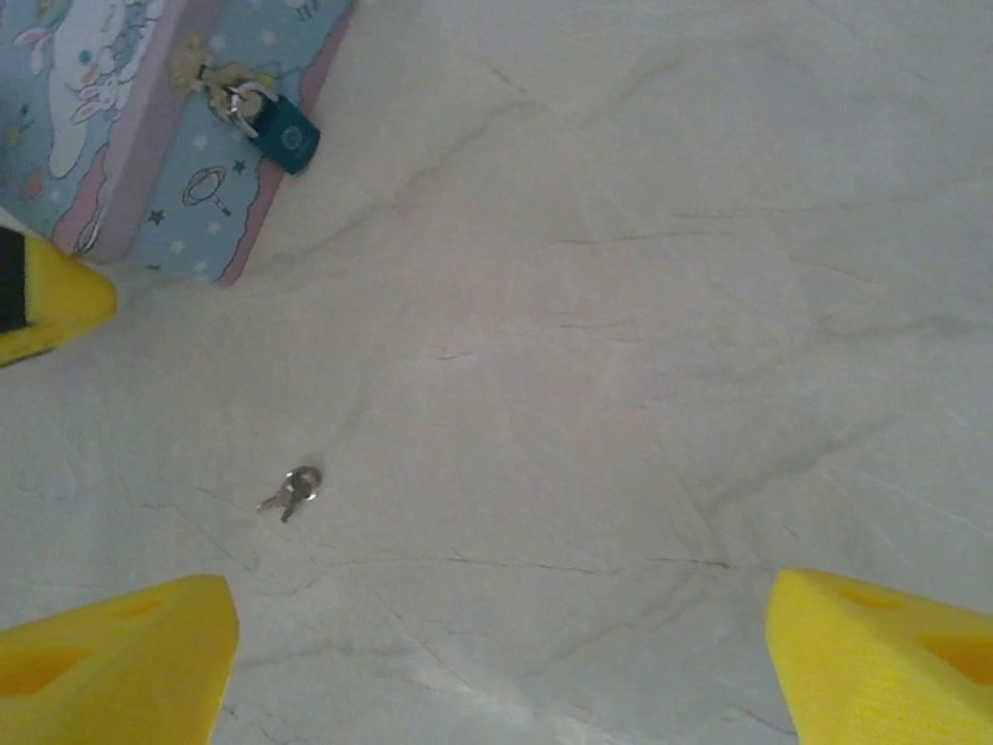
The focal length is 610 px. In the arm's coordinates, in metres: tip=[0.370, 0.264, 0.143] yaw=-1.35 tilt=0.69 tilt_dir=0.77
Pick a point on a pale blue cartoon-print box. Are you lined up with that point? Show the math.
Pale blue cartoon-print box: at (124, 109)
Where the gripper would land, going straight down: (647, 514)
Gap right in the picture: about -0.174 m
Gap up in the picture: about 0.152 m
Picture right, in the arm's axes = (cos(yaw), sin(yaw)) = (cos(-1.35), sin(-1.35)) = (0.219, -0.976)
Picture up, in the arm's axes = (-sin(yaw), cos(yaw)) = (0.976, 0.219)
Move = gap right * picture right + gap up * picture up = -0.174 * (0.219, -0.976) + 0.152 * (0.976, 0.219) = (0.110, 0.203) m
Goal = tip + move = (0.370, 0.264) + (0.110, 0.203) = (0.480, 0.467) m
Distance to move = sqrt(0.110^2 + 0.203^2) = 0.231 m
Lined up (within 0.02 m)? 0.231 >= 0.02, so no
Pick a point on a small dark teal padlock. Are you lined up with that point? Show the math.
Small dark teal padlock: at (287, 137)
Where the gripper would land, going straight down: (647, 514)
Gap right in the picture: about -0.148 m
Gap up in the picture: about 0.163 m
Picture right, in the arm's axes = (cos(yaw), sin(yaw)) = (cos(-1.35), sin(-1.35)) = (0.219, -0.976)
Picture up, in the arm's axes = (-sin(yaw), cos(yaw)) = (0.976, 0.219)
Move = gap right * picture right + gap up * picture up = -0.148 * (0.219, -0.976) + 0.163 * (0.976, 0.219) = (0.127, 0.180) m
Goal = tip + move = (0.370, 0.264) + (0.127, 0.180) = (0.497, 0.444) m
Distance to move = sqrt(0.127^2 + 0.180^2) = 0.220 m
Lined up (within 0.02 m)? 0.220 >= 0.02, so no
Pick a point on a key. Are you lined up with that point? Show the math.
Key: at (290, 492)
Where the gripper would land, going straight down: (647, 514)
Gap right in the picture: about -0.155 m
Gap up in the picture: about 0.005 m
Picture right, in the arm's axes = (cos(yaw), sin(yaw)) = (cos(-1.35), sin(-1.35)) = (0.219, -0.976)
Picture up, in the arm's axes = (-sin(yaw), cos(yaw)) = (0.976, 0.219)
Move = gap right * picture right + gap up * picture up = -0.155 * (0.219, -0.976) + 0.005 * (0.976, 0.219) = (-0.029, 0.152) m
Goal = tip + move = (0.370, 0.264) + (-0.029, 0.152) = (0.341, 0.416) m
Distance to move = sqrt((-0.029)^2 + 0.152^2) = 0.155 m
Lined up (within 0.02 m)? 0.155 >= 0.02, so no
